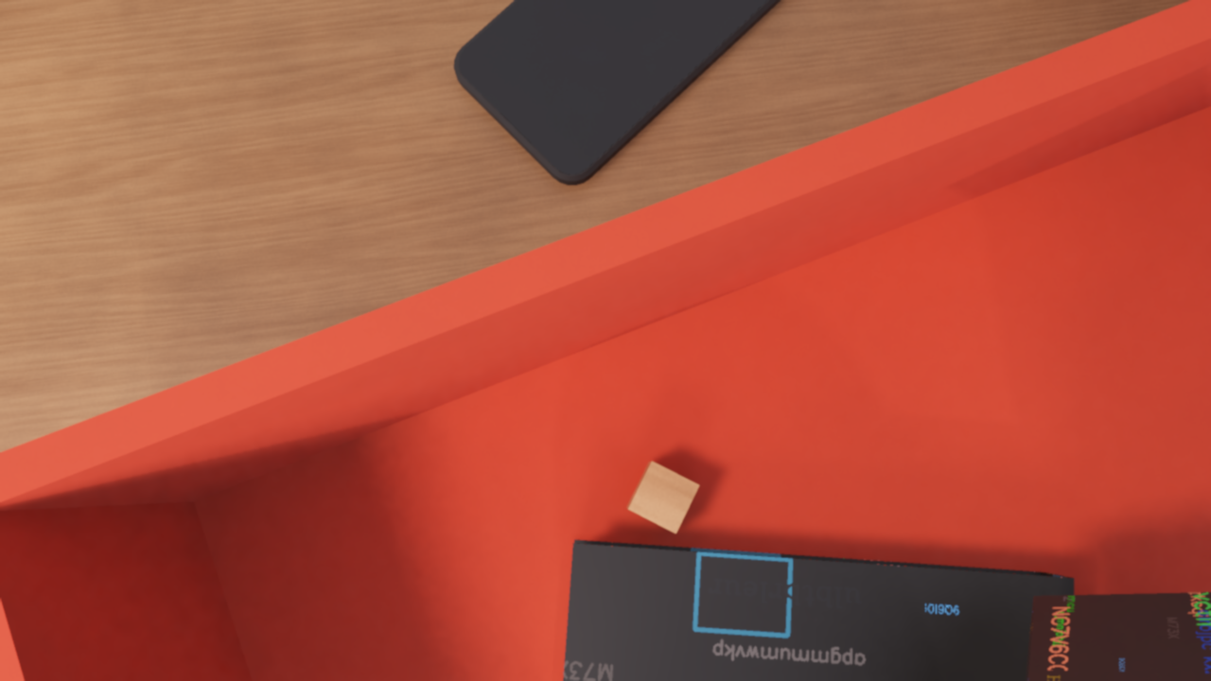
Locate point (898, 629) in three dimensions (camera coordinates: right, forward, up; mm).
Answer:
(95, 303, -94)

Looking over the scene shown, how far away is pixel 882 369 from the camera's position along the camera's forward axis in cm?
33.7

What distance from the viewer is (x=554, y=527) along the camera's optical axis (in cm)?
32.7

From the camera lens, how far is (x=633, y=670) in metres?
0.300

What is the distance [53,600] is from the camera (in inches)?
8.96

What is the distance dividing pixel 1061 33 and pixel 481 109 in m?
0.225

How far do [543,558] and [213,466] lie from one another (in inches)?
4.46

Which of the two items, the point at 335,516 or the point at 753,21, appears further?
the point at 753,21

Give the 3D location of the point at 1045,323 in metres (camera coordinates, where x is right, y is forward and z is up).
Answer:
(0.160, 0.340, 0.006)

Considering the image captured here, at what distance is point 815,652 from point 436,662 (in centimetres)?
12.7

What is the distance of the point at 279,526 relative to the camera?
1.071 feet

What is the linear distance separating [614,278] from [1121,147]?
23.1cm

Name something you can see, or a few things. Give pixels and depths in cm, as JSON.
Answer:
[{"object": "cube", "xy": [662, 497], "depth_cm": 31.2}]

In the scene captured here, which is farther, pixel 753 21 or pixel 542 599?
pixel 753 21

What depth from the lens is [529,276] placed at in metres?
0.221

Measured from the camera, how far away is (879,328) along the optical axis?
0.339m

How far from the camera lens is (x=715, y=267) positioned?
0.276 meters

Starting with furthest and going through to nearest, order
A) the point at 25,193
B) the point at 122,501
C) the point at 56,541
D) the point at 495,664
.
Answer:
the point at 25,193
the point at 495,664
the point at 122,501
the point at 56,541
